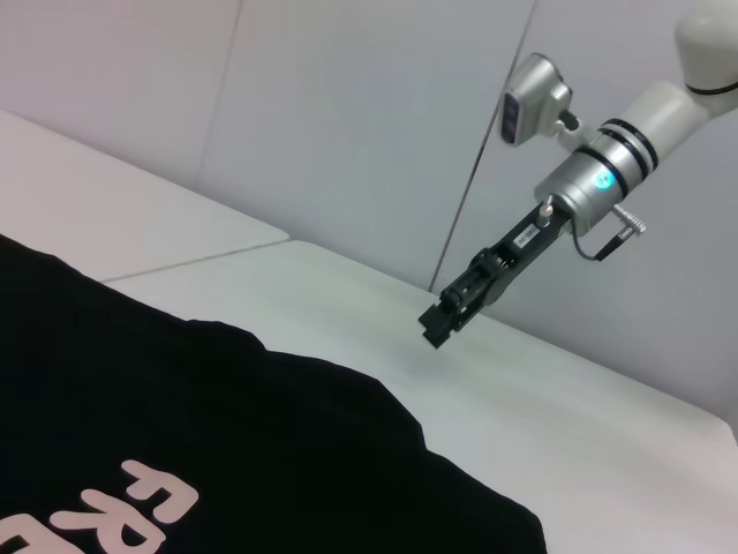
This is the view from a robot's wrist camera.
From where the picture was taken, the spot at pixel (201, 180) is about 93.5 cm away.
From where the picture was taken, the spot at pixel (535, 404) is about 64.0 cm away.
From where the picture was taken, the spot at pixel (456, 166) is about 82.3 cm away.
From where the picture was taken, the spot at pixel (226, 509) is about 36.0 cm away.
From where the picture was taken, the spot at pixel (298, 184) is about 89.3 cm away.
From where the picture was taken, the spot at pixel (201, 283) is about 64.4 cm away.
